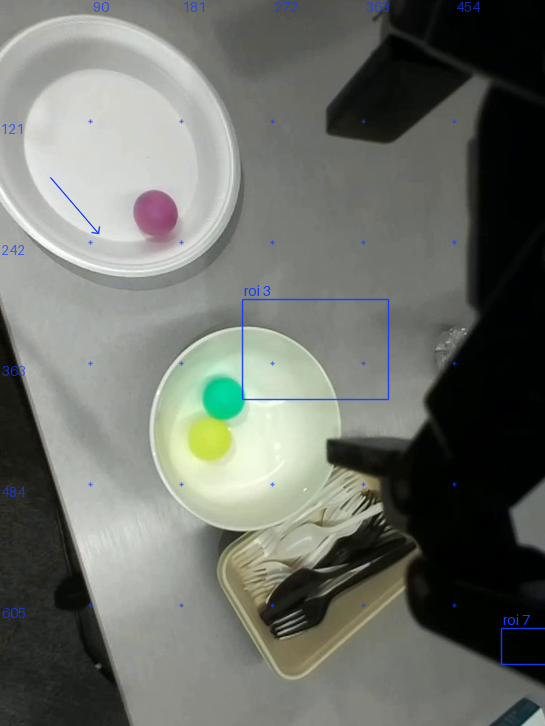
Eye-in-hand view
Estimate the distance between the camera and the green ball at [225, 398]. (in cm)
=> 50.4 cm
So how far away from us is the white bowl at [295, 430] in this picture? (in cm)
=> 54.5 cm
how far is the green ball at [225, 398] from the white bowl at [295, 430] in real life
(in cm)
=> 8.5 cm
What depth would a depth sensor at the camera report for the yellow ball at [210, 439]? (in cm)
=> 50.0 cm
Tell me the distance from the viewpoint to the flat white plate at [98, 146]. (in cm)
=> 51.6 cm
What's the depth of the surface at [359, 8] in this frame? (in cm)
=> 65.2 cm
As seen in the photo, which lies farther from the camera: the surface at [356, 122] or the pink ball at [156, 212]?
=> the pink ball at [156, 212]
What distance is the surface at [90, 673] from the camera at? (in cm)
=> 116.2 cm
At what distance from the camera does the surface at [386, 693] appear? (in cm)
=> 59.7 cm
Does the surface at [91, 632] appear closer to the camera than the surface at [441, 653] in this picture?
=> no
